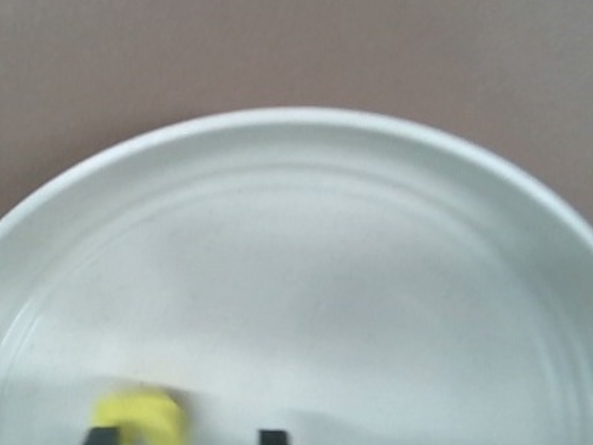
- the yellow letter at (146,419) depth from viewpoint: 0.174 m
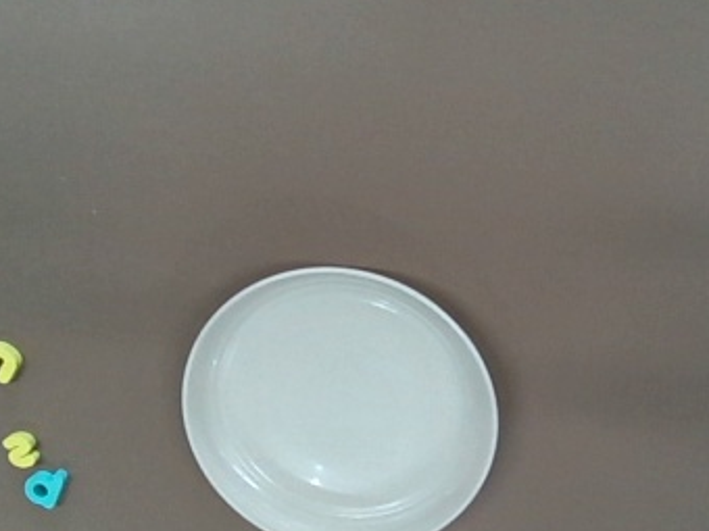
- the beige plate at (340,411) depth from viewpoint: 0.515 m
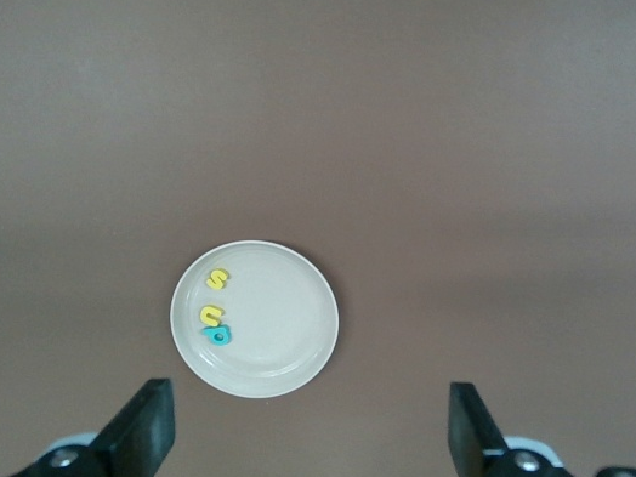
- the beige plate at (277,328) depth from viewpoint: 0.583 m
